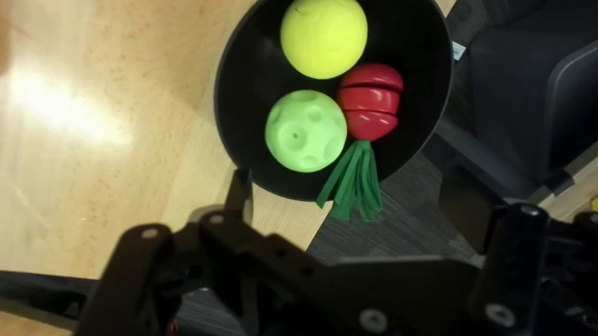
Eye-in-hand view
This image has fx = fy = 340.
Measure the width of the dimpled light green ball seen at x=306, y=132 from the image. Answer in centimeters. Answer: Somewhere near 6.0 centimeters.
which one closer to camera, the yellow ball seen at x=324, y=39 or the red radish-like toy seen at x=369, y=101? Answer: It's the yellow ball.
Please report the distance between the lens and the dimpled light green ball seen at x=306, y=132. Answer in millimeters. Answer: Approximately 242 millimeters.
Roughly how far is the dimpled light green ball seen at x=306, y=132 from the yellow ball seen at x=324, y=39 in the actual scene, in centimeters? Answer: ~6.3 centimeters
